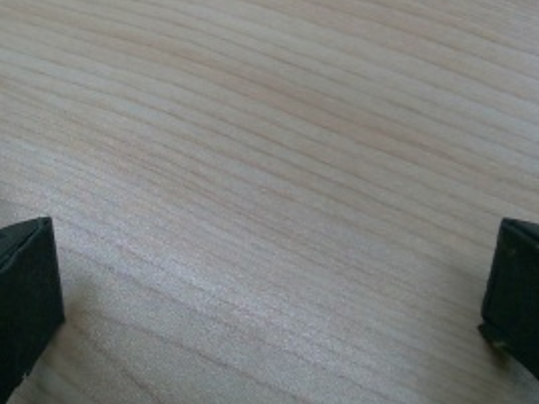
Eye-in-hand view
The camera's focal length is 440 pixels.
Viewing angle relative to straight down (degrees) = 27
